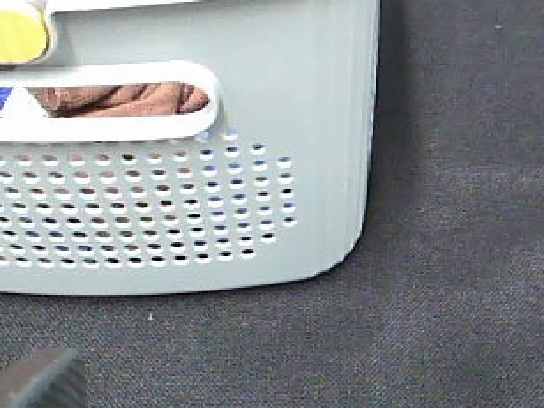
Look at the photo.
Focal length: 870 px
Prompt: Is the basket at (124, 205) at less than 60 cm from the camera? Return a boolean.
Response: True

Prompt: Depth-wise, the surface at (435, 133) or the surface at (64, 287): which comes first? Answer in a sentence.
Response: Looking at the surface at (435, 133) and the surface at (64, 287), the camera sits closer to the surface at (64, 287).

Prompt: So how far away from us is the surface at (142, 207) in this picture? Round it. Answer in a sentence.
Response: Relative to the camera, the surface at (142, 207) sits at a depth of 37 cm.

Prompt: what depth is the surface at (447, 313) at
Round it. Answer in a sentence.
Response: The surface at (447, 313) has a depth from the camera of 42 cm.

Prompt: need distance the surface at (447, 313) to the basket at (124, 205)
Round it. Answer in a sentence.
Response: Measured point to point, the surface at (447, 313) and the basket at (124, 205) are 16 cm apart.

Prompt: how far away is the surface at (59, 317) from the camera in this shot
Round it. Answer in a sentence.
Response: The camera is separated from the surface at (59, 317) by 44 cm.

Prompt: Distance, the surface at (59, 317) to the surface at (64, 287)? Round it. Answer in a sentence.
Response: The direct distance between the surface at (59, 317) and the surface at (64, 287) works out to 2 cm.

